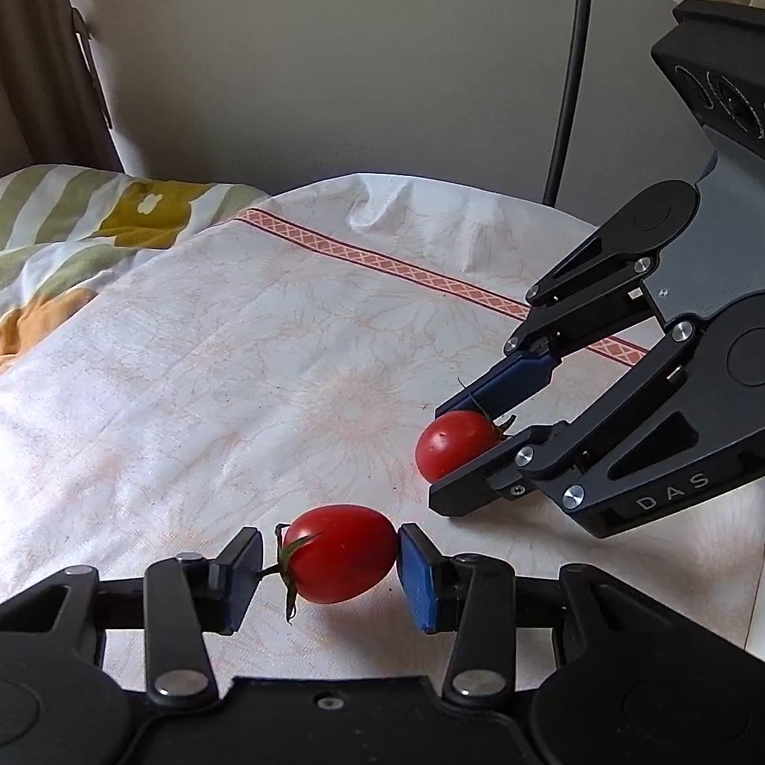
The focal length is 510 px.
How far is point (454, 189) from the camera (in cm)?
28.1
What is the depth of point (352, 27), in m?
0.633
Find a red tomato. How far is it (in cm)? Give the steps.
Pixel: (460, 435)
Opposite edges: (415, 462), (488, 418)
Span in the image = sqrt((488 - 415)**2 + (462 - 418)**2) = 85 px
Physical span ~ 3.2 cm
Distance = focal length * physical span / span in the image = 510 * 3.2 / 85 = 19.2 cm
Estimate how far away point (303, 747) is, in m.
0.049
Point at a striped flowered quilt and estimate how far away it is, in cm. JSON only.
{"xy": [5, 285], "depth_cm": 64.8}
